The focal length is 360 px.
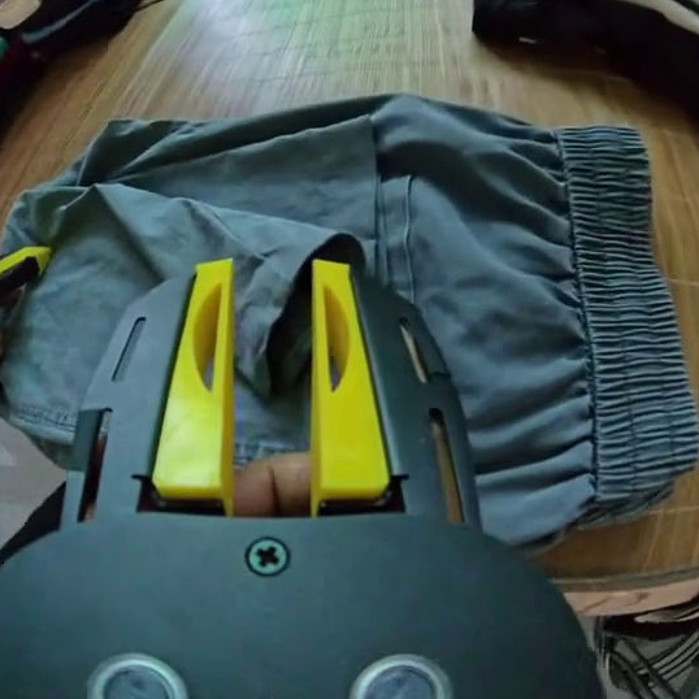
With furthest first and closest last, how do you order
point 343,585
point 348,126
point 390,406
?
point 348,126, point 390,406, point 343,585

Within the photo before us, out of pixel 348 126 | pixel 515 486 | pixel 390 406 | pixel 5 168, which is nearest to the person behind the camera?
pixel 390 406

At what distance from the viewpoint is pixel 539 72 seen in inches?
10.21

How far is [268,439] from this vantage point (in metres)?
0.22

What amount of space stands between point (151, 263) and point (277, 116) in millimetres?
159

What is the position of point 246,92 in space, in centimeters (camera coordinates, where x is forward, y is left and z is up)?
(32.6, 10.7, 28.4)

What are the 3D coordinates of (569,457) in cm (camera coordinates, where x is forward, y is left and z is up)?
(16.4, -11.0, -5.6)

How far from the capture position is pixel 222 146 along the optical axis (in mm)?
264

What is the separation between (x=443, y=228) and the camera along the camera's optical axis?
19.9 cm

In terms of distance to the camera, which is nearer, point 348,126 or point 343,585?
point 343,585

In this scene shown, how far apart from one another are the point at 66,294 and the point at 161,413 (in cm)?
33.7

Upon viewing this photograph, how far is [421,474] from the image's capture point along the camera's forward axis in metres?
0.07

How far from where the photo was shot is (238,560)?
0.160 ft

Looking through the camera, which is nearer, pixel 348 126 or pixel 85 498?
pixel 85 498

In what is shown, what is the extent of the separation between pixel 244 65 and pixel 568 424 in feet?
1.56

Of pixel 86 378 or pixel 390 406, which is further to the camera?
pixel 86 378

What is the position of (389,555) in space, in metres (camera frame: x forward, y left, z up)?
(0.053, -0.007, -0.032)

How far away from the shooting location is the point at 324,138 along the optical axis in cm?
23.0

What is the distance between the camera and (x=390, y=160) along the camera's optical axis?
0.728 feet

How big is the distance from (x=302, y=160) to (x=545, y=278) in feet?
0.60

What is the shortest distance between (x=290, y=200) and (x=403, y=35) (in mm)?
259

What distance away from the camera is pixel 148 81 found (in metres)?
0.38

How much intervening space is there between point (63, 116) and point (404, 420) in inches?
30.01
